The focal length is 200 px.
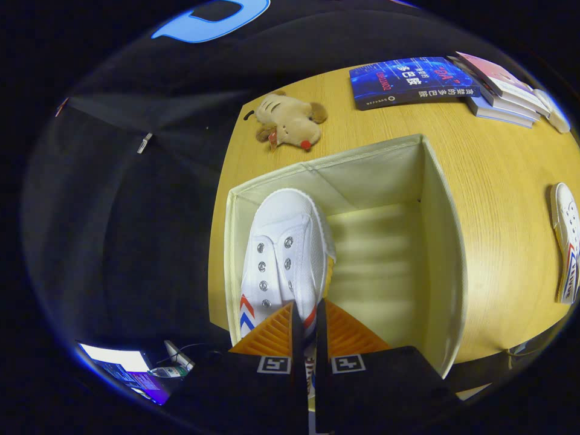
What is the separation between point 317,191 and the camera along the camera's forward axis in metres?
0.219

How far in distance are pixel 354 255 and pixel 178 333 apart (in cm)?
86.1

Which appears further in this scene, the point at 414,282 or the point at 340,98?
the point at 340,98

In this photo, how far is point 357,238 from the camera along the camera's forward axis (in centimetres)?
29.1

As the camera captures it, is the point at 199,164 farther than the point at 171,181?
Yes

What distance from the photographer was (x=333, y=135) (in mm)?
373

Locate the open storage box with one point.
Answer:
(444, 241)

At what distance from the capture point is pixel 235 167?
543mm

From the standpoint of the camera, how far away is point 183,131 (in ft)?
2.528

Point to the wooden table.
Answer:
[499,175]

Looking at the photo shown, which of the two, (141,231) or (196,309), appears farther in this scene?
(196,309)

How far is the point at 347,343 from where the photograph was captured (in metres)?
0.075

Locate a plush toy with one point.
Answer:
(289, 121)

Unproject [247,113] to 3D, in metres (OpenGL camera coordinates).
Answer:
(-0.166, 0.437, -0.623)

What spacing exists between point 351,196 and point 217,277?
415mm

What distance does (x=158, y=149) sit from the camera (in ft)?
2.410

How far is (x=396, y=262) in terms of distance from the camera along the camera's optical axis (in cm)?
24.8

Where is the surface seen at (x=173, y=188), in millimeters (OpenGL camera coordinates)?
(-534, 156, -787)

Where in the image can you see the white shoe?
(286, 254)

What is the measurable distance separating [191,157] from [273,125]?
70.7 cm

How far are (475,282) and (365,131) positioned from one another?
1.181 ft
